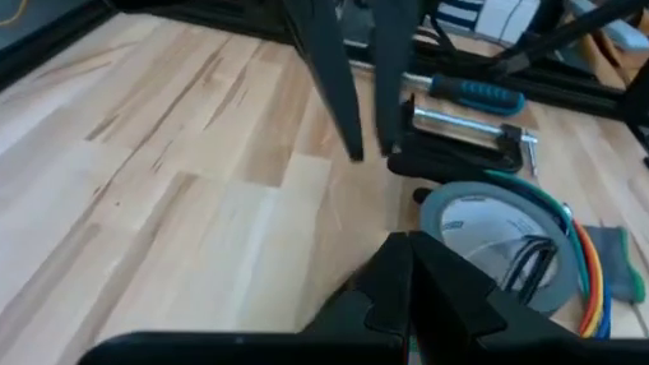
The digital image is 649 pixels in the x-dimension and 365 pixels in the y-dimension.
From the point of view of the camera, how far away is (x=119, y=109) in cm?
41.2

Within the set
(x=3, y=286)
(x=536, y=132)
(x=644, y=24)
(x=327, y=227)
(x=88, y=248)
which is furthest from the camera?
(x=644, y=24)

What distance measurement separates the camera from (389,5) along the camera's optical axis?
0.386 ft

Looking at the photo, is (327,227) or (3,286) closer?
(3,286)

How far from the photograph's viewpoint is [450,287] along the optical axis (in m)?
0.070

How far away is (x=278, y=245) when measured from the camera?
32.0 cm

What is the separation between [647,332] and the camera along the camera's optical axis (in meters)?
0.305

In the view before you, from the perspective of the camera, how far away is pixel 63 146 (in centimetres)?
36.4

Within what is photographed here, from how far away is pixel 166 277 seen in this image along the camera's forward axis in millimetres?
287

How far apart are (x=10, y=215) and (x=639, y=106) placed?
723mm

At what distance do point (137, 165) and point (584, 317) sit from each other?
14.92 inches

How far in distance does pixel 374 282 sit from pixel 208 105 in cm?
40.0

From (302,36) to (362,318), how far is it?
0.085 m

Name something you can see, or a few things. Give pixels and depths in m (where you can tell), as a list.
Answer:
- thin dark cord (528,262)
- grey tape roll (490,220): 0.269 m

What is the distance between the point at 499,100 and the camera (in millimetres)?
497

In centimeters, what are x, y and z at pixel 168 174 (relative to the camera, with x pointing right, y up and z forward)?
(-13.0, 0.7, 35.8)

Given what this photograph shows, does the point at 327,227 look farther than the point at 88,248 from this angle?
Yes

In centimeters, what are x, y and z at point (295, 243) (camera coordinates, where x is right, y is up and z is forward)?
(-2.2, -4.7, 32.3)
